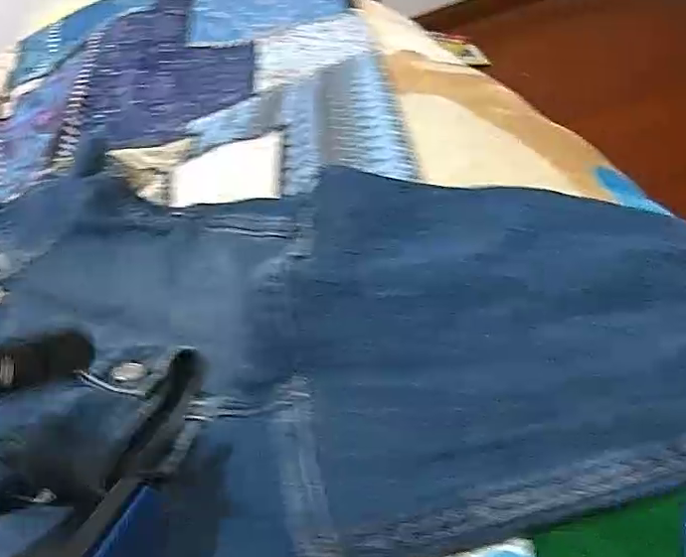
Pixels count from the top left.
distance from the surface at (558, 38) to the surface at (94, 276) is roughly 1428mm
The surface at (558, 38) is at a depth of 1451mm.
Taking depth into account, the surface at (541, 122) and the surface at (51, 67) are 645mm apart.
